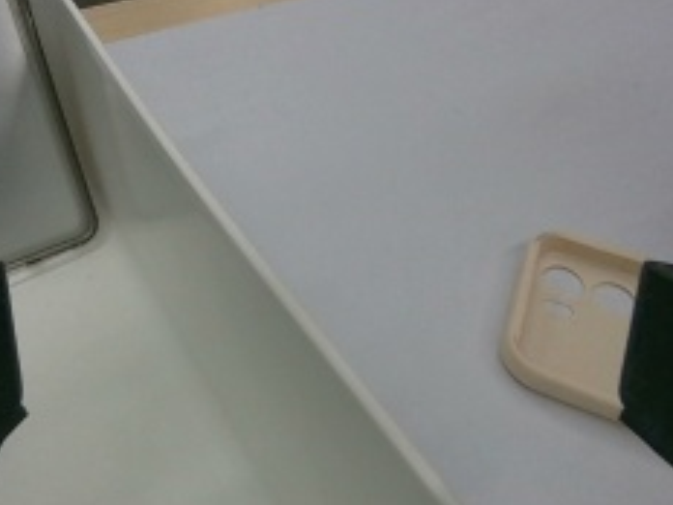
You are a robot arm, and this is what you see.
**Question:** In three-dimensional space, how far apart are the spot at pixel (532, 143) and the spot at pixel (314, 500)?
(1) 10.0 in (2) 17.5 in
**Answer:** (1)

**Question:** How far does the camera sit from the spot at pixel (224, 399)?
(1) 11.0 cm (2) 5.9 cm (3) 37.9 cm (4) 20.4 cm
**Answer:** (4)

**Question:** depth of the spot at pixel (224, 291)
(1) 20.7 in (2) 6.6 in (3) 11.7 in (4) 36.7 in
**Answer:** (2)

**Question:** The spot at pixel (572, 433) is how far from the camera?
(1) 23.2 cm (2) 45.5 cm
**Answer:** (1)

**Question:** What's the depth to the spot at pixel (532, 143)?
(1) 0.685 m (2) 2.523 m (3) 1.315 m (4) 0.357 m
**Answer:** (4)

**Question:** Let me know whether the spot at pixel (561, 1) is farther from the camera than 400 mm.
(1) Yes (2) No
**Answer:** (1)

